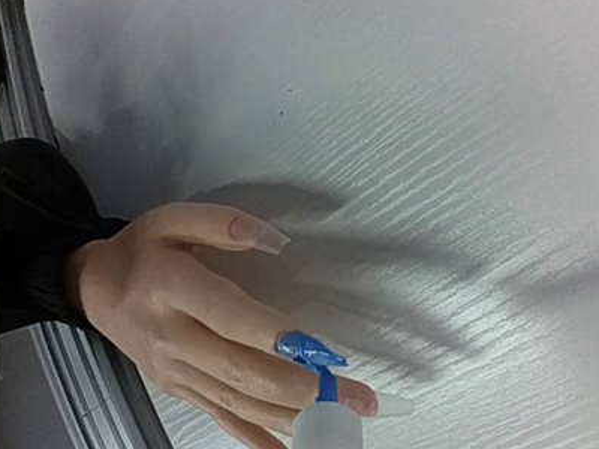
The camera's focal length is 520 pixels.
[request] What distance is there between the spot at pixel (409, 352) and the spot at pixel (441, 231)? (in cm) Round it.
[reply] Roughly 5 centimetres in a straight line.
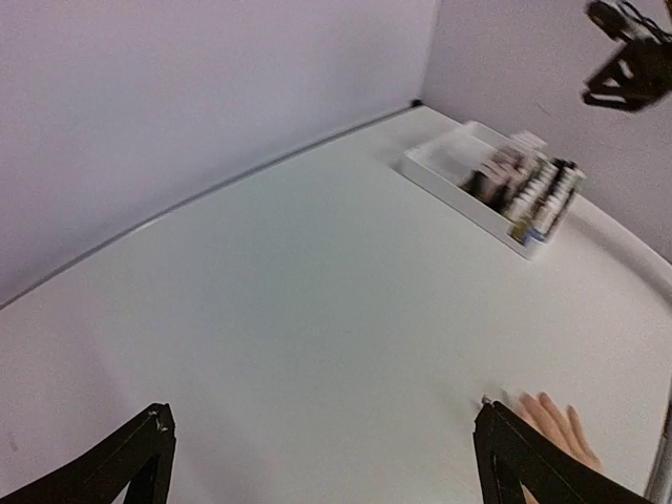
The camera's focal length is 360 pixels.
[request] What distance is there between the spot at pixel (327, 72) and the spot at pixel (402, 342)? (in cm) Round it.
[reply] Roughly 46 centimetres in a straight line.
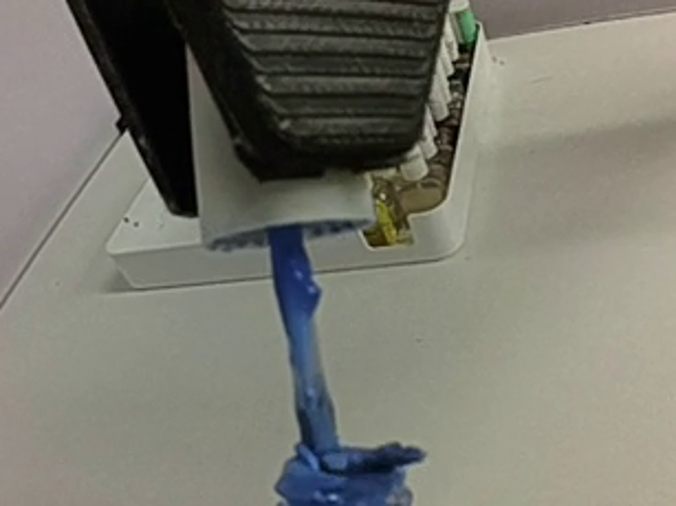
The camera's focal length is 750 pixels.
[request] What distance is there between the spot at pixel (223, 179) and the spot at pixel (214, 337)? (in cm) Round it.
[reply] Roughly 43 centimetres in a straight line.
